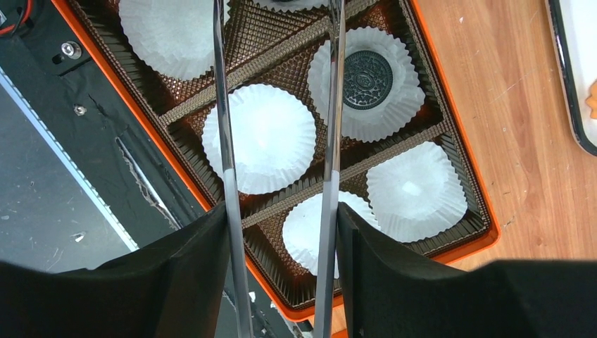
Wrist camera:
* **estimated depth of the spot at pixel column 32, row 251 (m):** 0.323
* **the spot at pixel column 205, row 282–the spot at pixel column 300, row 186 distance (m):** 0.161
* **shallower of the spot at pixel column 296, row 70 and the spot at pixel column 205, row 282:** spot at pixel column 205, row 282
* **the spot at pixel column 214, row 311 camera distance (m):** 0.114
